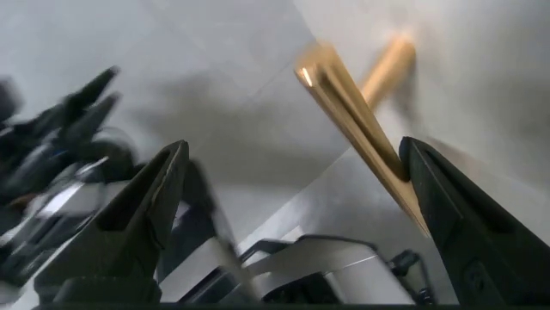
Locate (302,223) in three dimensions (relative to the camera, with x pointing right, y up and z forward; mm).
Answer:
(95, -239, 965)

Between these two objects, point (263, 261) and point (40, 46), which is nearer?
point (40, 46)

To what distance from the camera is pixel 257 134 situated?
725mm

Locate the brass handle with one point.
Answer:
(352, 129)

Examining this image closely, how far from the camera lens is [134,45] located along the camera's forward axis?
19.23 inches

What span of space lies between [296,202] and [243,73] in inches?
22.59

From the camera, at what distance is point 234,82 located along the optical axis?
1.944 feet

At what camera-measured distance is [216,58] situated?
0.55 m

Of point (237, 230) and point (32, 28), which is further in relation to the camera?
point (237, 230)

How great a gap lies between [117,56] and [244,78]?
23.8 cm

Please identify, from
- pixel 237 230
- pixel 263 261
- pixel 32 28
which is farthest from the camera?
pixel 237 230

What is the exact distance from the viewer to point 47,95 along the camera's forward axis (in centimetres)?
51.1

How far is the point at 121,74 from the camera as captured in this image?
52.0 cm

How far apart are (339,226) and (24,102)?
81.8 cm

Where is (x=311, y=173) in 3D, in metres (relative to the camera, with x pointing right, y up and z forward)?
(0.121, -0.064, 0.933)

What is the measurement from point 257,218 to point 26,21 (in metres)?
0.80

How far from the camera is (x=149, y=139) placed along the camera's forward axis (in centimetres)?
63.8

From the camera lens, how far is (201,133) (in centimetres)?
68.1
